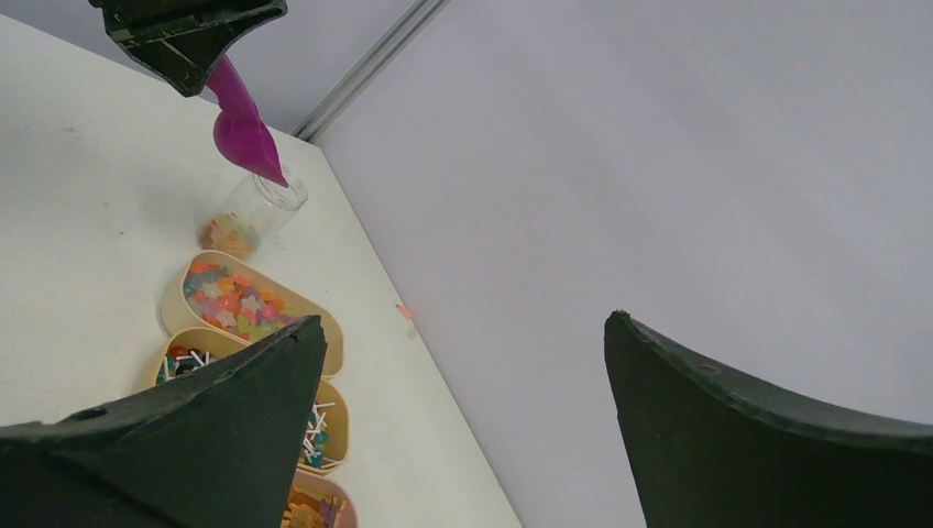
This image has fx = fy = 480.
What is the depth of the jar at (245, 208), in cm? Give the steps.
Real span ~ 6.3 cm
Opposite edges: (230, 193), (272, 235)
Span in pixels = sqrt((272 - 230)**2 + (235 - 193)**2) = 59 px
Depth = focal length * real span / span in pixels = 480 * 6.3 / 59 = 51.3 cm
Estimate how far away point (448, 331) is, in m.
0.78
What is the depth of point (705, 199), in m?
0.62
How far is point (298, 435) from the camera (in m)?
0.12
